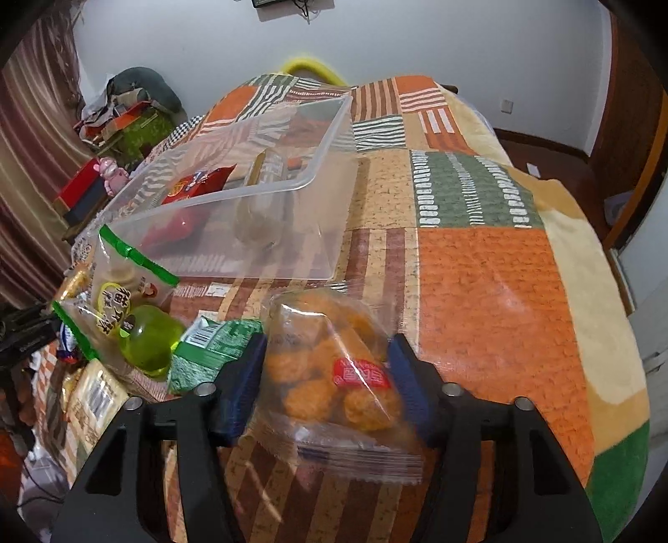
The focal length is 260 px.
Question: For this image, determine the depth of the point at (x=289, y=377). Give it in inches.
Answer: 3.9 inches

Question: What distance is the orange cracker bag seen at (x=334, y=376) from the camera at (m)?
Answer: 0.097 metres

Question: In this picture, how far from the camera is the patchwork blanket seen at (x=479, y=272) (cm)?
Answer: 13.5 centimetres

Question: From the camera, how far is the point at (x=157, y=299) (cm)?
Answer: 18.0 centimetres

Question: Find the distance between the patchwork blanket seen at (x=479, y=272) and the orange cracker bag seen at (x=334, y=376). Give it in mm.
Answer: 105 millimetres

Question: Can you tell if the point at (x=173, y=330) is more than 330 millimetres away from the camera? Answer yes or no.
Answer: No

